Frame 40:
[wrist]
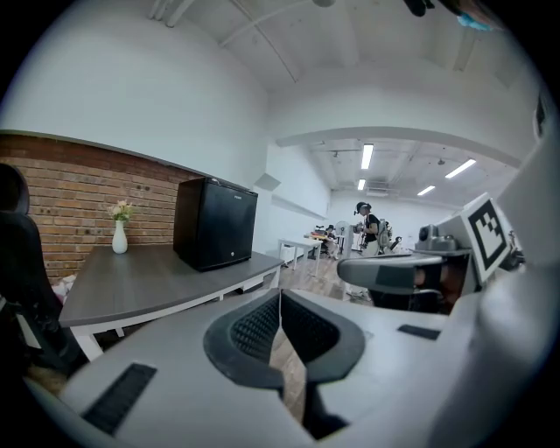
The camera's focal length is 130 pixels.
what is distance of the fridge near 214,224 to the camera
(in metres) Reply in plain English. Somewhere near 0.66m.
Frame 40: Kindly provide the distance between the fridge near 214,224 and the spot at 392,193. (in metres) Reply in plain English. I get 6.75m.
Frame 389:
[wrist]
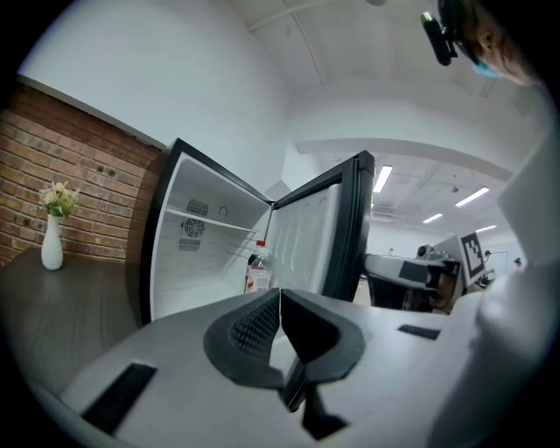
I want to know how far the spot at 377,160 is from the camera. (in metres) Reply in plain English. Around 2.44m.
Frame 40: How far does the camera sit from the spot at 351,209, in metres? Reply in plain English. Looks like 5.53m.
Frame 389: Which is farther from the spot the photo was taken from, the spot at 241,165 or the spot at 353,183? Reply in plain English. The spot at 241,165 is farther.
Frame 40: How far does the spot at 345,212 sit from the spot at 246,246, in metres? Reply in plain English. I get 5.74m.
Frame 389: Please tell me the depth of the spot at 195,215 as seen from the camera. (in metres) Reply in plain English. Somewhere near 0.46m.
